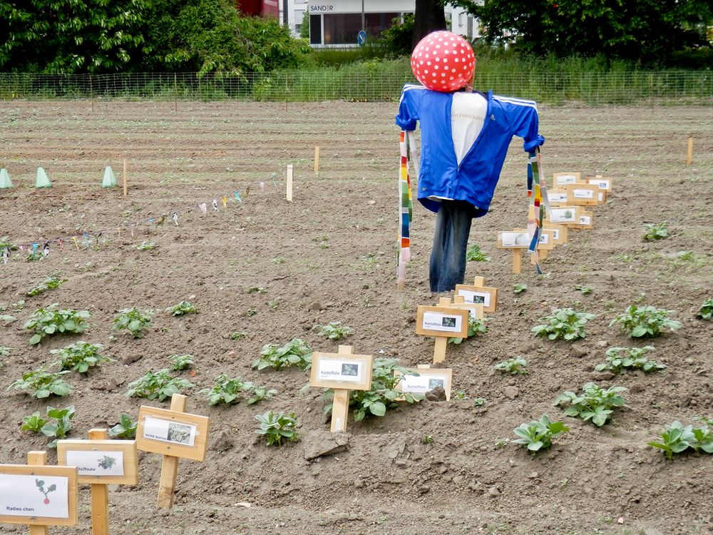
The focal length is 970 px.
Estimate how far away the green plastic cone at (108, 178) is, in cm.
1402.3
